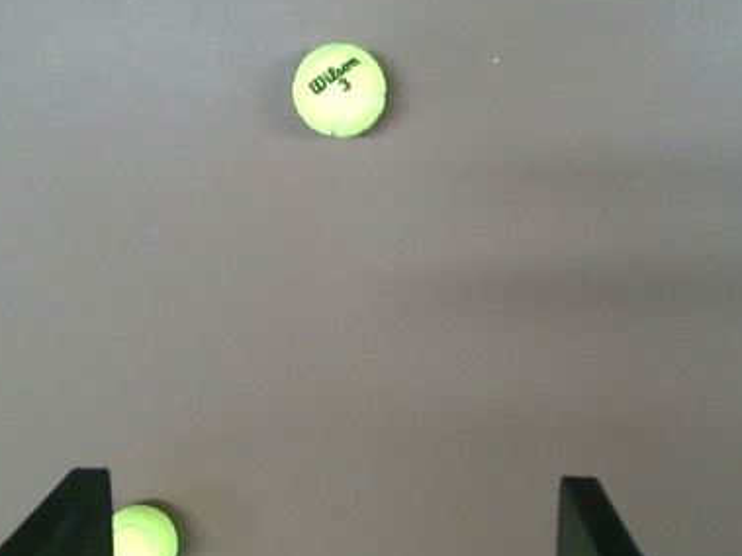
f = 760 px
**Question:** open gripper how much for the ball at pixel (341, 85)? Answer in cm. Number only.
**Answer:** 6.6

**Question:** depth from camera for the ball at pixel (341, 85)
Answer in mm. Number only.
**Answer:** 537

